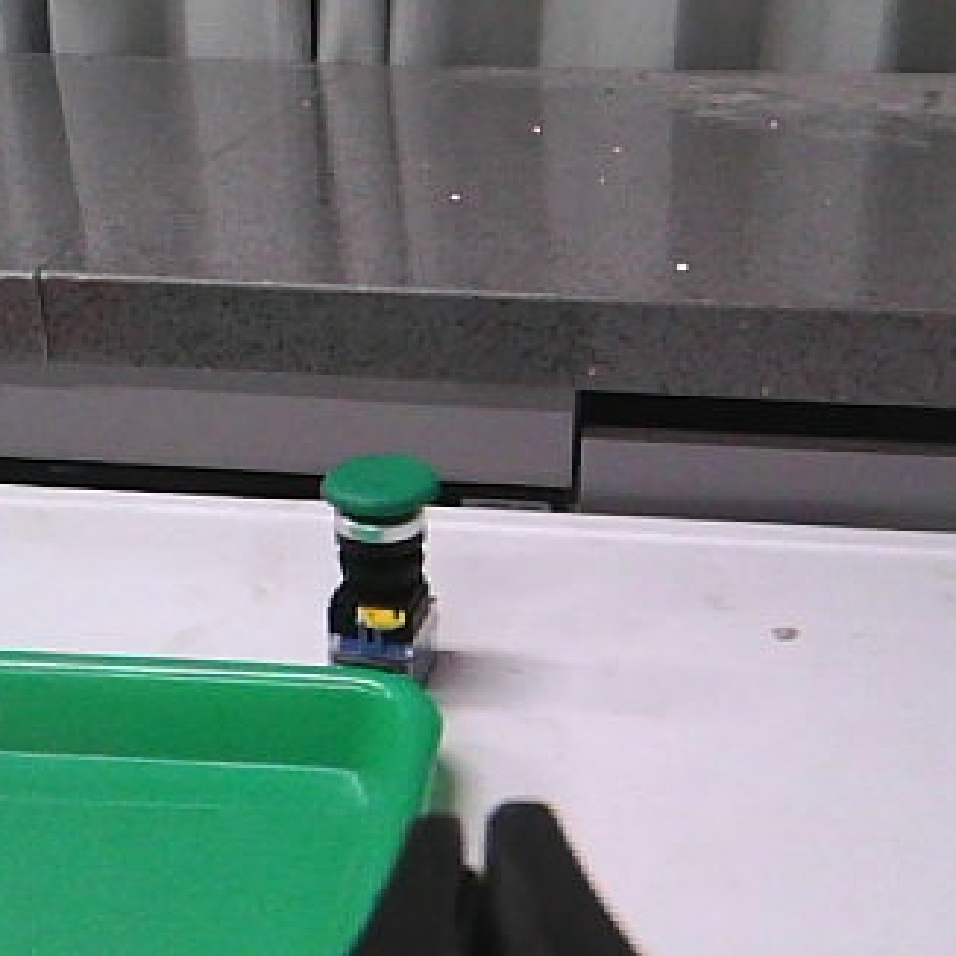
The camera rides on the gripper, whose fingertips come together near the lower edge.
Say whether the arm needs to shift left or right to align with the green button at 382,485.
I'm going with left.

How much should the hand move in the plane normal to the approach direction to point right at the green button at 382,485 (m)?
It's 0.030 meters left and 0.076 meters down.

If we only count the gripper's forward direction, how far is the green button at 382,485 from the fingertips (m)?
Roughly 0.335 meters.

